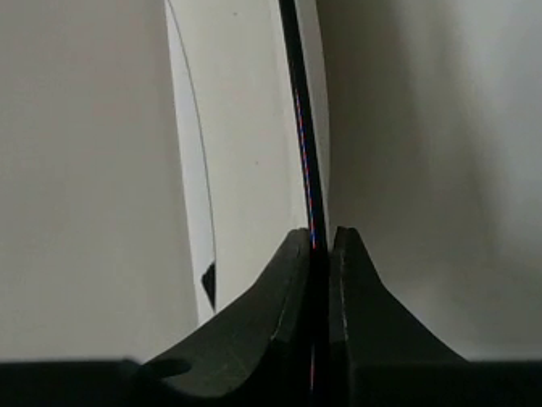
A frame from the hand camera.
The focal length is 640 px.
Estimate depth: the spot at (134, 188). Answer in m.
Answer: 0.526 m.
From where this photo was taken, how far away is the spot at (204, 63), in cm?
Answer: Estimated at 29.7 cm.
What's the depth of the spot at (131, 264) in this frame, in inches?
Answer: It's 22.3 in away.
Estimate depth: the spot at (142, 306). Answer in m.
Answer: That's 0.600 m.
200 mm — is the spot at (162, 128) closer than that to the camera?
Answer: No.
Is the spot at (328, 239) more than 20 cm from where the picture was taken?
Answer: No.
